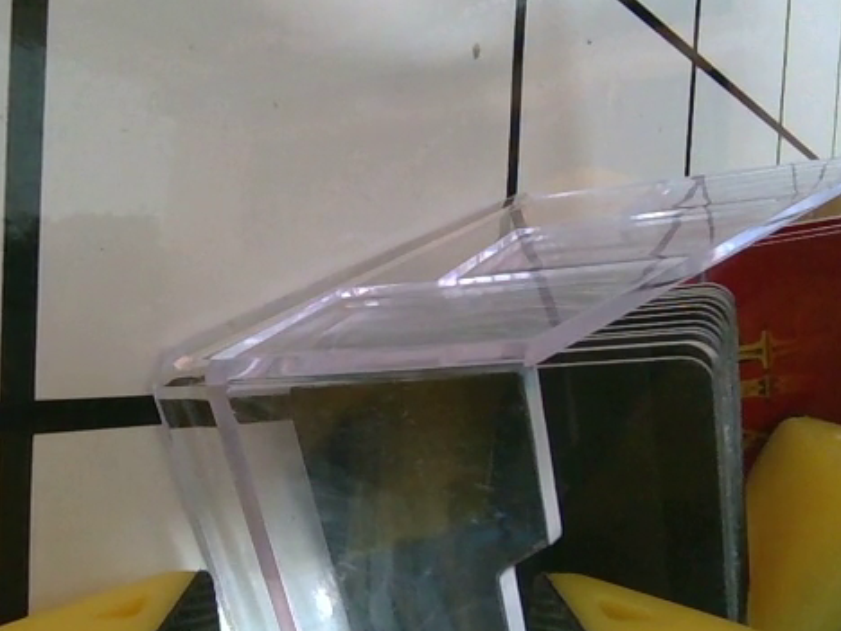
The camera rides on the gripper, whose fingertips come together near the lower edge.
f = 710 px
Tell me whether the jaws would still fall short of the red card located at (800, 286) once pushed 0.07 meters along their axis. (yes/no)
No

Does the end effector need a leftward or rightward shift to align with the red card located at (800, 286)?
Right

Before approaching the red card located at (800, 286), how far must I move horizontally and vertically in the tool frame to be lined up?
Right 0.063 meters, up 0.034 meters

